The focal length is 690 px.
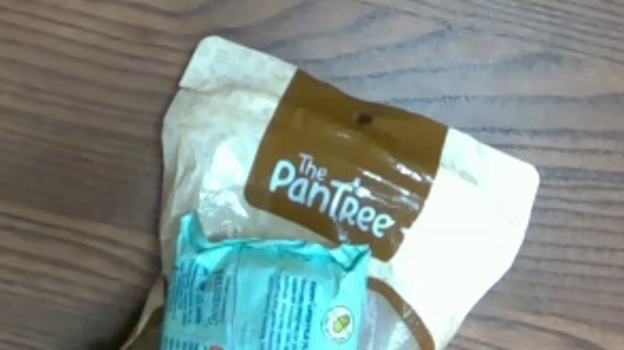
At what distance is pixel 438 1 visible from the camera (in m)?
0.313

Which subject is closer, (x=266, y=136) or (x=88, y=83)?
(x=266, y=136)

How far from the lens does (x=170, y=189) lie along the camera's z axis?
280 millimetres

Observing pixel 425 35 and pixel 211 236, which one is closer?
pixel 211 236

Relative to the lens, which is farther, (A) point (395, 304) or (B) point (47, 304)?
(B) point (47, 304)

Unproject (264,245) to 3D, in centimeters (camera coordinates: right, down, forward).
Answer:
(-1.8, 2.5, 25.5)

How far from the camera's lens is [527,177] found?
29.1 centimetres

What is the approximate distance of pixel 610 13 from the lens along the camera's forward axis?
1.053 feet

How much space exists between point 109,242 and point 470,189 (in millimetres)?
155

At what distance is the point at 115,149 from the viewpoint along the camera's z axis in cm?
29.9

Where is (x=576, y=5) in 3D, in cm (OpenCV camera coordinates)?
(12.3, -7.9, 31.9)

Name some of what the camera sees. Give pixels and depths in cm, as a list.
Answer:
- brown snack bag (349,194): 27.1 cm

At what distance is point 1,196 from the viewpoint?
29.5 cm

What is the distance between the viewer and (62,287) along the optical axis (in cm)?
29.8

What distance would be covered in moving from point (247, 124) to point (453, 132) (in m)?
0.086

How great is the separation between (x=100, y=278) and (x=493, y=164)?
0.174 m

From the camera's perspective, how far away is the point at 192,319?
25.1cm

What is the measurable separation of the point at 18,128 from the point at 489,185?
20.2cm
